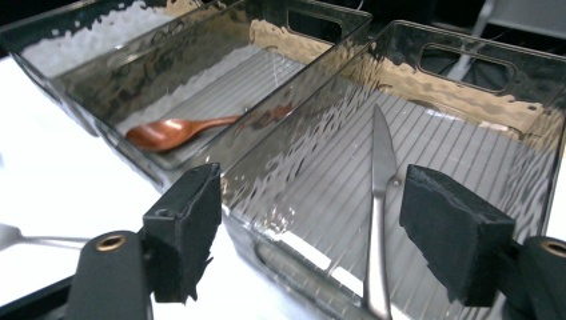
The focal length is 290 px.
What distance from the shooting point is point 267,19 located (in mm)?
384

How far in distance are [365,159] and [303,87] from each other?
87 millimetres

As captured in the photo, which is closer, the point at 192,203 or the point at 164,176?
the point at 192,203

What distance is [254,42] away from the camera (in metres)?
0.39

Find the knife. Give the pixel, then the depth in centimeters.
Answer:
(381, 200), 23.7 centimeters

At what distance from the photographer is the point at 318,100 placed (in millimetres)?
236

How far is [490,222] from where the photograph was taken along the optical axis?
0.207 ft

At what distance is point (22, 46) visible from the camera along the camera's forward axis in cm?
34.6

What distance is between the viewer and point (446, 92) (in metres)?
0.30

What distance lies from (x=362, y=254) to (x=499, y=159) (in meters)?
0.16

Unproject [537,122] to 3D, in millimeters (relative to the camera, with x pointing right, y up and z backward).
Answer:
(224, 33, -253)

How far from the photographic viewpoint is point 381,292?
7.45 inches

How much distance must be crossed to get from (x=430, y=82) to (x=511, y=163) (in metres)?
0.11

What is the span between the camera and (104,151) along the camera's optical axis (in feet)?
0.99

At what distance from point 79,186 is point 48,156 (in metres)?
0.07

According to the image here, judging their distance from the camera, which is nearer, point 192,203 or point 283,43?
point 192,203

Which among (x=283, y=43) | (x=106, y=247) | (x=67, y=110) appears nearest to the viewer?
(x=106, y=247)

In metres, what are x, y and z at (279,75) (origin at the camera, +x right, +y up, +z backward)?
(-0.004, 0.107, -0.368)
